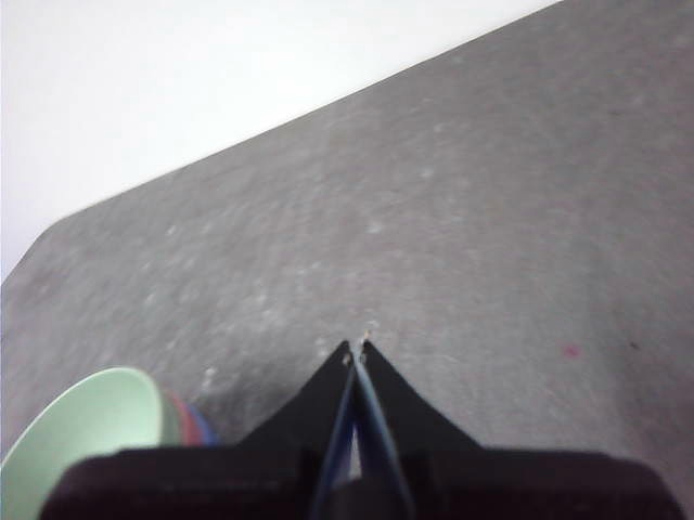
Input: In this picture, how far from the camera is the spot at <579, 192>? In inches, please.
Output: Its depth is about 16.3 in.
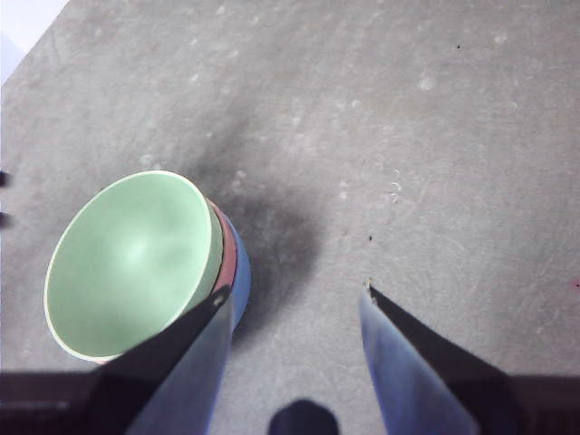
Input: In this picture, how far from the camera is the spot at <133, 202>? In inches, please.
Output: Its depth is about 13.9 in.
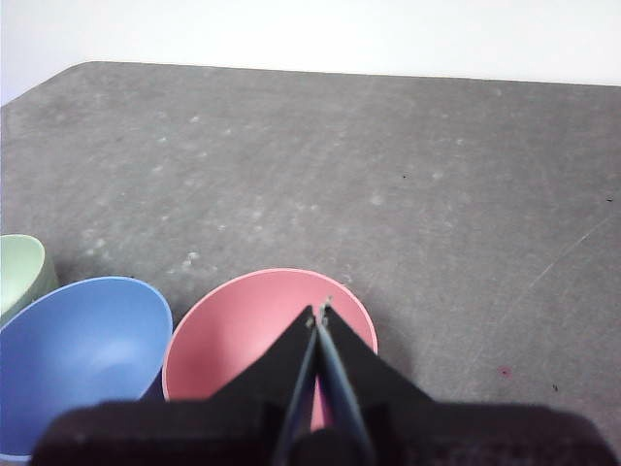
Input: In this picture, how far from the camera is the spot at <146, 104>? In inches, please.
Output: Its depth is about 30.3 in.
